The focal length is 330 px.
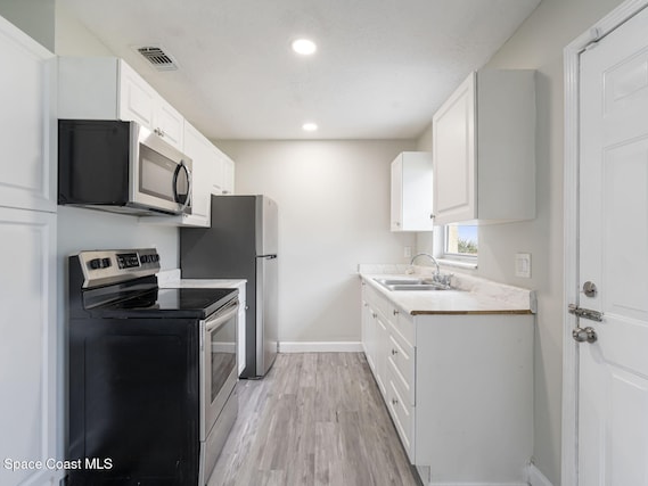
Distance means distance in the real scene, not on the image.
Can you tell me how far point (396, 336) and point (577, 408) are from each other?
0.90 metres

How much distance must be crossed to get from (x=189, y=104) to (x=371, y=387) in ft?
9.59

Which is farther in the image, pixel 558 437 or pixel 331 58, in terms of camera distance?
pixel 331 58

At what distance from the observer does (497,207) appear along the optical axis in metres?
1.73

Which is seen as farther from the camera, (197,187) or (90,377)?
(197,187)

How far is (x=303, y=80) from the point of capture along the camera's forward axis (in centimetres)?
244

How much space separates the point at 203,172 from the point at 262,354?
1709mm

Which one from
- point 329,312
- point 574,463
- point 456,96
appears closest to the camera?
point 574,463

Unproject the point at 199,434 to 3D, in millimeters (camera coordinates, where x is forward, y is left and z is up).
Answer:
(1597, 600, -923)

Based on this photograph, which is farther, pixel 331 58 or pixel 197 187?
pixel 197 187

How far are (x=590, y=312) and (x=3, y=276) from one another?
2.29 m

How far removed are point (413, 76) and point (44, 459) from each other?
3.02 metres

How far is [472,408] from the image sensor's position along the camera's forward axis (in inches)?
66.2

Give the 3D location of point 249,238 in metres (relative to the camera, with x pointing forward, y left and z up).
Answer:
(3.01, 0.67, 0.04)

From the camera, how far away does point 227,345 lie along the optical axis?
81.5 inches

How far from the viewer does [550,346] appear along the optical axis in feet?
5.21

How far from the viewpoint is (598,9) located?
132 cm

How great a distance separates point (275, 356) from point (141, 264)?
1876mm

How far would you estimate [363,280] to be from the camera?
3.49 meters

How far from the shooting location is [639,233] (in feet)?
3.78

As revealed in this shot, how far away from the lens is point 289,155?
12.6 ft

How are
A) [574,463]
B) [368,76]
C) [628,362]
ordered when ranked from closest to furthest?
1. [628,362]
2. [574,463]
3. [368,76]

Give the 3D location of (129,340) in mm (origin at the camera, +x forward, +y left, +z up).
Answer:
(1591, 938, -471)
